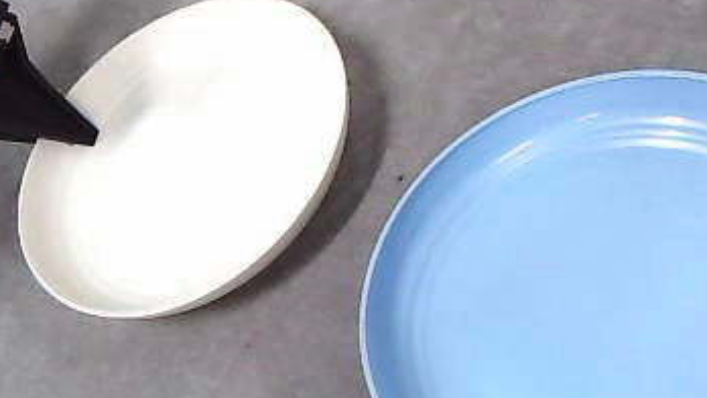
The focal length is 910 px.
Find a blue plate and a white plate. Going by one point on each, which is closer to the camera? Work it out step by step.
Blue plate: at (632, 293), depth ~ 36.3 cm
White plate: at (218, 106), depth ~ 50.9 cm
Compare the depths: 36.3 < 50.9
Closer: blue plate
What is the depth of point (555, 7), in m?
0.451
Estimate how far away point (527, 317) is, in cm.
37.5
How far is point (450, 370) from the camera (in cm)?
37.6
